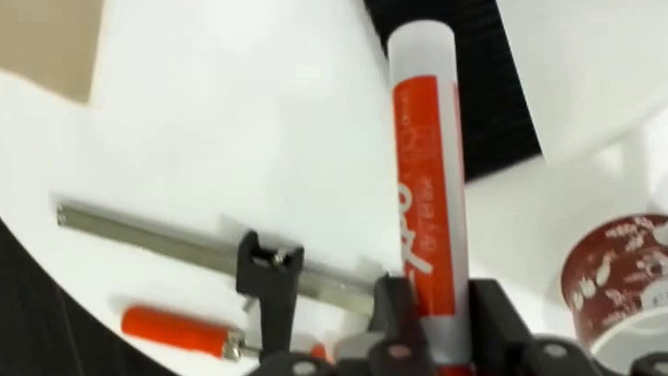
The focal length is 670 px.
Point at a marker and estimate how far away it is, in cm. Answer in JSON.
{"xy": [428, 193], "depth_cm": 16.4}
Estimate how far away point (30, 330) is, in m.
1.647
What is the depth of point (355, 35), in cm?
37.4
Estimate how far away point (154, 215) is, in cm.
46.8
